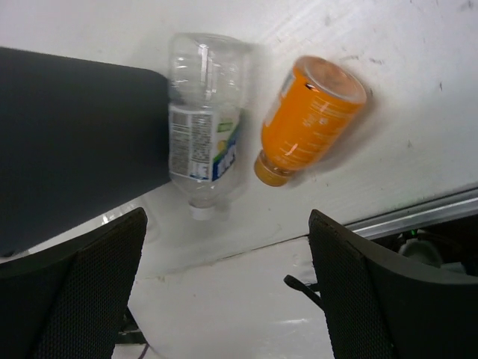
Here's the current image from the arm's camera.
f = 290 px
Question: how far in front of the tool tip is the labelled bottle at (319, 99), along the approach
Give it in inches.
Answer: 3.8 in

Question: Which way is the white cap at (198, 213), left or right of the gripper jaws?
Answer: left

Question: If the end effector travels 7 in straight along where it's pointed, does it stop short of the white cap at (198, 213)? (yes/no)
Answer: no

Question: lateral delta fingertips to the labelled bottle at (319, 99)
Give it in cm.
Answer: right 6.2 cm

